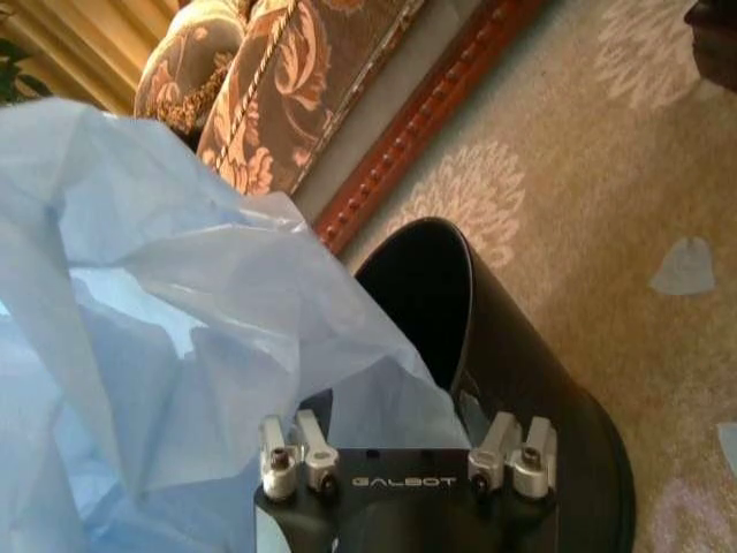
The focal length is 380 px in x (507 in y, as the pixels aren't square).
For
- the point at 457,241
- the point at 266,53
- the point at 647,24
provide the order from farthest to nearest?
the point at 266,53
the point at 647,24
the point at 457,241

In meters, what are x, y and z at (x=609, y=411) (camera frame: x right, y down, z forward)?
(0.268, 0.108, 0.421)

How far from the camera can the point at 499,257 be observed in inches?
25.10

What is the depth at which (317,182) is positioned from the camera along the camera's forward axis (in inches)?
35.02

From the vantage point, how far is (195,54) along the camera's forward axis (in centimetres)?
88.2

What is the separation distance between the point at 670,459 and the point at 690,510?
0.037 m

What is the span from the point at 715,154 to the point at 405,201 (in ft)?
2.022

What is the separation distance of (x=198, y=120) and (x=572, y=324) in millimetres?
841

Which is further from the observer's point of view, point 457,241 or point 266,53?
point 266,53

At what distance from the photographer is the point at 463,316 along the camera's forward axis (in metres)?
0.427

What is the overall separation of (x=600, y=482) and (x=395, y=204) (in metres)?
0.726

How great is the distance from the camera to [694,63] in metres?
0.502

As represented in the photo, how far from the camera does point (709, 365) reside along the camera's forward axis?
0.366 metres

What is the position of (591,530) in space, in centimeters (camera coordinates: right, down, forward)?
(19.5, 16.5, 33.2)

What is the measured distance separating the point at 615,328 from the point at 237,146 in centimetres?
71.4

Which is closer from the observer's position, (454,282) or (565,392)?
(565,392)

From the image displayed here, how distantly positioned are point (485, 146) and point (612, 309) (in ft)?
1.360

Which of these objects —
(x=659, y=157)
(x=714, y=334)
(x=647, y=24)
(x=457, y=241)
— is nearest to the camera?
(x=457, y=241)

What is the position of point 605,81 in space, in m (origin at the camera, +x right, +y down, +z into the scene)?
(0.382, -0.250, 0.612)

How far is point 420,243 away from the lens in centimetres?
38.5

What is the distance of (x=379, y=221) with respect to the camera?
1.014 m

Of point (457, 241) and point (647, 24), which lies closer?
point (457, 241)

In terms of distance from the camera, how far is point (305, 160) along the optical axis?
0.791 metres
